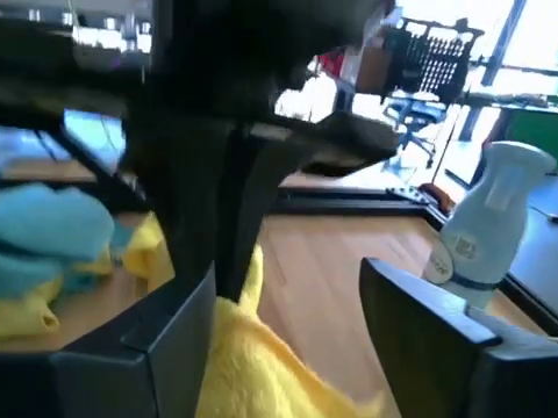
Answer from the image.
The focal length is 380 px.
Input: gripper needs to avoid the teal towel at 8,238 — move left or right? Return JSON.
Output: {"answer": "right"}
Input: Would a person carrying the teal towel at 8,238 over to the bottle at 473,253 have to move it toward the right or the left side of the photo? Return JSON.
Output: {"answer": "right"}
